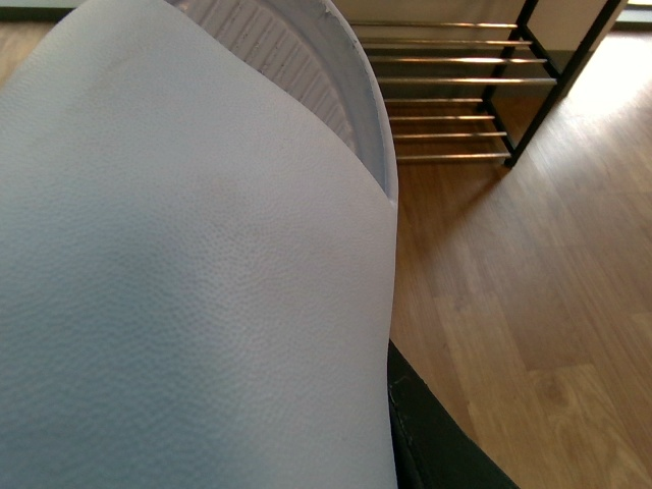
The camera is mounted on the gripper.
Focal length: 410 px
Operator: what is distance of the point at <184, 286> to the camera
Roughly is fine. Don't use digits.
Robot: six centimetres
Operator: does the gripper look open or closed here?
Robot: can't tell from this view
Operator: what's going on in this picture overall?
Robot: a big pale, lightly textured object fills the left side of the view, with a ribbed light-coloured curved piece behind it. past it there's a rack with shiny metal bars and a dark frame standing on a wood-look floor. bright light reflects off the floor at the upper right.
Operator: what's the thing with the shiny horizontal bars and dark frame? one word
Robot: rack
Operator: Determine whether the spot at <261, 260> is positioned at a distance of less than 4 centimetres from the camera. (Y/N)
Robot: N
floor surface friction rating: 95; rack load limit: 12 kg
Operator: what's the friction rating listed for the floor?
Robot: it's 95
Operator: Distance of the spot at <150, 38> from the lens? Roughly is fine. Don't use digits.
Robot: seven centimetres
